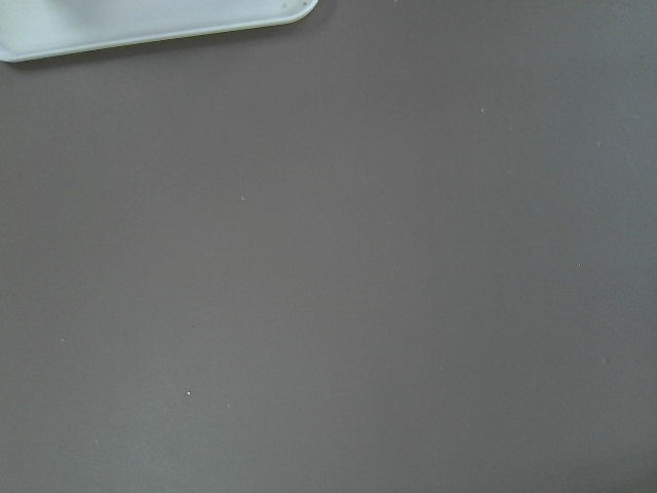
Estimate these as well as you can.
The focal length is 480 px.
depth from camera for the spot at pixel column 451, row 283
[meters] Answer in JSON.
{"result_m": 0.396}
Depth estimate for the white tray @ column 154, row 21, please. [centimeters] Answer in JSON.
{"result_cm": 39.7}
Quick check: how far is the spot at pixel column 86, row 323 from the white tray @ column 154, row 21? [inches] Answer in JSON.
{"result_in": 10.6}
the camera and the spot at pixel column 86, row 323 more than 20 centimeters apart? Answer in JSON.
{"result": true}
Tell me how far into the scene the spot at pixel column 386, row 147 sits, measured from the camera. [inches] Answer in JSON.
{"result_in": 15.4}
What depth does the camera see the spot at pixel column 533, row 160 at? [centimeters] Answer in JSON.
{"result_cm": 38.2}
